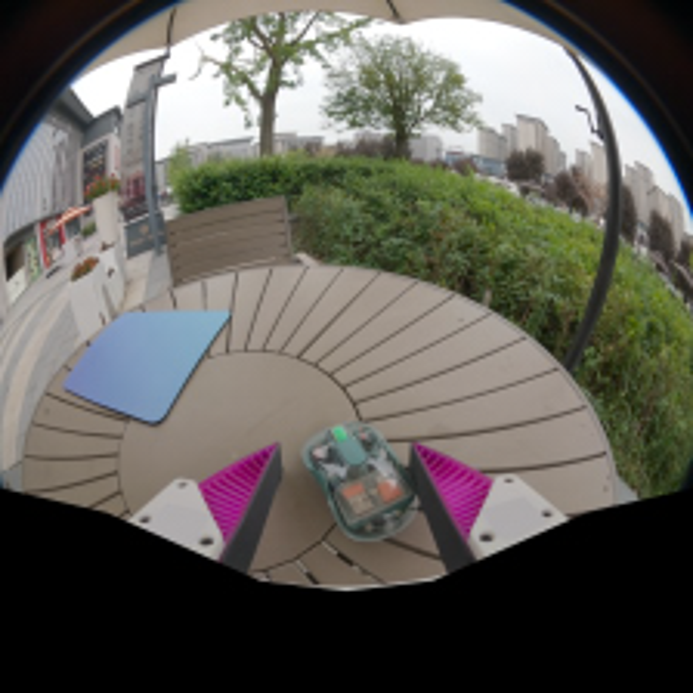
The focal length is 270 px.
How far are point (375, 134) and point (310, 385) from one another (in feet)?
22.35

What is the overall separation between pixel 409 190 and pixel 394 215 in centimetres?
49.9

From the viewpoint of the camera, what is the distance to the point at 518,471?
178mm

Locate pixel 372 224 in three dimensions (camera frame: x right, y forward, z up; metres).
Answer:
(0.232, 2.242, 1.079)

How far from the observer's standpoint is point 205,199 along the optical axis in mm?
2555

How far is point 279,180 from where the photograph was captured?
9.635 ft

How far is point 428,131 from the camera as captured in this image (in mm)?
4888

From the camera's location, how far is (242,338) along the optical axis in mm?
329

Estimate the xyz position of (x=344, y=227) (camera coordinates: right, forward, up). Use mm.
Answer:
(-15, 2202, 1025)

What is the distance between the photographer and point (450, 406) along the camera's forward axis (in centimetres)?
24.2

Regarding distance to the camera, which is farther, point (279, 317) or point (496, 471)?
point (279, 317)

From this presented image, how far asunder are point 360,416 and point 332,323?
0.509 feet

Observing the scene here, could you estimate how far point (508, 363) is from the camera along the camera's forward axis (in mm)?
290

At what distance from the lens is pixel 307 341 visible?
0.33 metres

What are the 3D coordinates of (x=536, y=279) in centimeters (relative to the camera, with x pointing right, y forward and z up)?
(97.5, 110.6, 33.6)

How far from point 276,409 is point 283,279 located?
11.66 inches

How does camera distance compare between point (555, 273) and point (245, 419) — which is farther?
point (555, 273)

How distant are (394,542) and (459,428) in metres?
0.12

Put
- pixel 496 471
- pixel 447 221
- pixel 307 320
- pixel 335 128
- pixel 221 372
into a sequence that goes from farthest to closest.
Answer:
pixel 335 128
pixel 447 221
pixel 307 320
pixel 221 372
pixel 496 471

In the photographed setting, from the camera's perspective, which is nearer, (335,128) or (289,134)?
(289,134)

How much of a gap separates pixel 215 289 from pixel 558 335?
4.884 feet

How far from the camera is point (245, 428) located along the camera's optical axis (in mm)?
222

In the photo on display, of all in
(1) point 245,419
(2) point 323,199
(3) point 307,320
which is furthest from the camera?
(2) point 323,199
